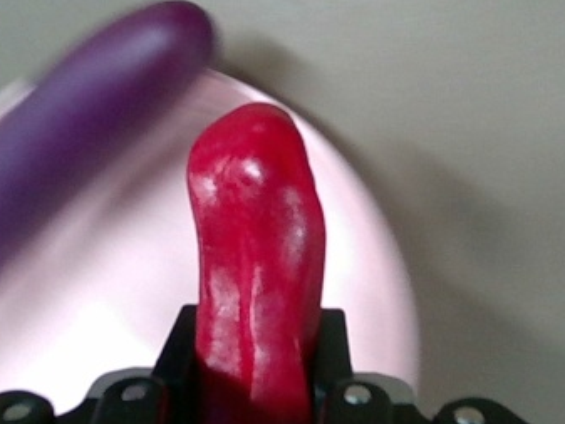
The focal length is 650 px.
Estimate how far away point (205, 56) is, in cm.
19.5
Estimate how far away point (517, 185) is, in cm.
23.0
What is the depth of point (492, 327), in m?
0.235
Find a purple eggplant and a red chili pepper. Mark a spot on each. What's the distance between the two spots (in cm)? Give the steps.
Purple eggplant: at (89, 108), depth ≈ 19.3 cm
Red chili pepper: at (257, 210), depth ≈ 12.7 cm
Gap in the image plane ≈ 5.8 cm
Depth gap = 19.3 − 12.7 = 6.6 cm
Total distance = √(gap in the image plane² + depth gap²) = √(5.8² + 6.6²) = 8.8 cm
